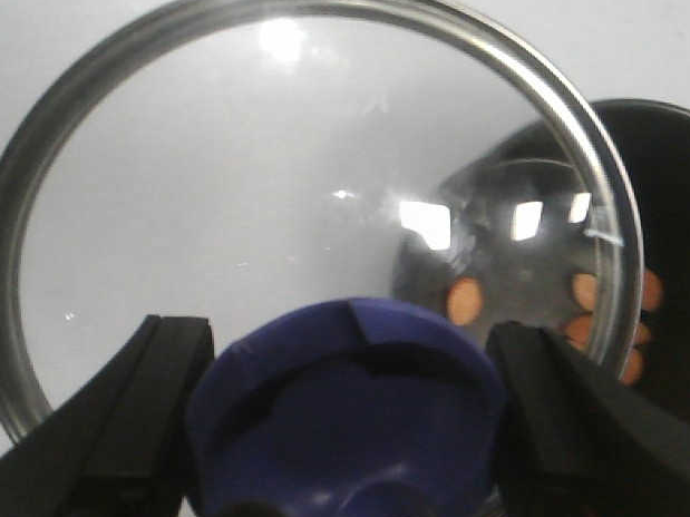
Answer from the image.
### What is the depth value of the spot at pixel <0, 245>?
0.260 metres, roughly.

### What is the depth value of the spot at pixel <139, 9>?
0.289 metres, roughly.

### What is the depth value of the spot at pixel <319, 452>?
0.122 metres, roughly.

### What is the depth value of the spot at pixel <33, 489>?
0.079 metres, roughly.

